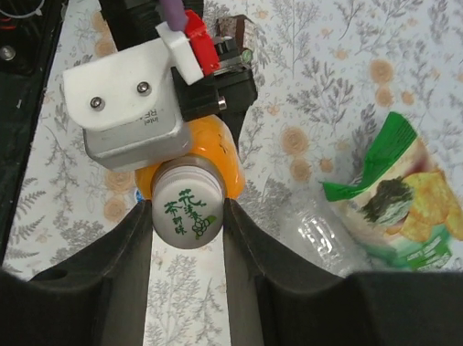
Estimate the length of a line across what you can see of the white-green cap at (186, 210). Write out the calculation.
Physical span ≈ 3.5 cm
Edges: (183, 248), (191, 166)
Apparent span = sqrt((191 - 183)^2 + (248 - 166)^2) = 82 px
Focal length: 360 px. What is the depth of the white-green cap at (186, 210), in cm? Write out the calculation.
Distance from the camera = focal length * physical span / apparent span = 360 * 3.5 / 82 = 15.4 cm
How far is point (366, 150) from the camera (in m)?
0.506
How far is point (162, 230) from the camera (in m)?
0.147
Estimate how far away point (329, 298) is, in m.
0.043
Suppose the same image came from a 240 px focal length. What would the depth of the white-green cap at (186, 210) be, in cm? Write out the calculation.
Distance from the camera = focal length * physical span / apparent span = 240 * 3.5 / 82 = 10.2 cm
